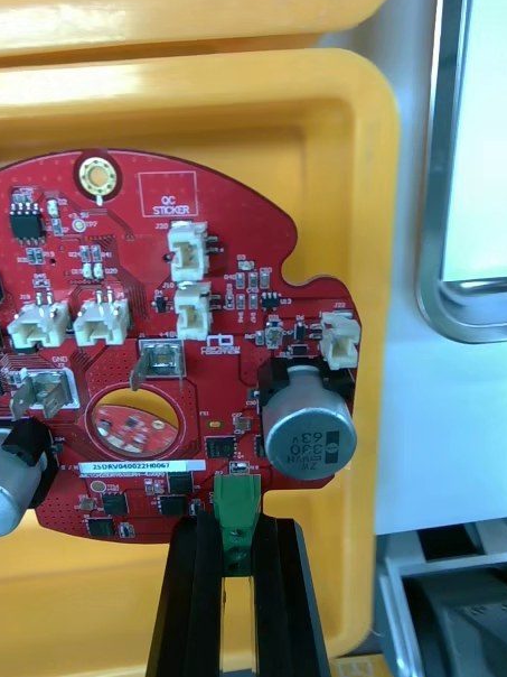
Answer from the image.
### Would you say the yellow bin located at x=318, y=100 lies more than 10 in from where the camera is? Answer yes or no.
no

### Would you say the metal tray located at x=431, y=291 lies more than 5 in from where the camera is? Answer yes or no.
yes

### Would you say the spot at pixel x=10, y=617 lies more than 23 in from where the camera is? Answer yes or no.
no

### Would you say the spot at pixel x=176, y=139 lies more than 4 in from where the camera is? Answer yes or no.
yes

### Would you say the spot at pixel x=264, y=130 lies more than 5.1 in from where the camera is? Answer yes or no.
yes

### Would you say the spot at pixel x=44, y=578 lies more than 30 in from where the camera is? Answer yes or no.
no

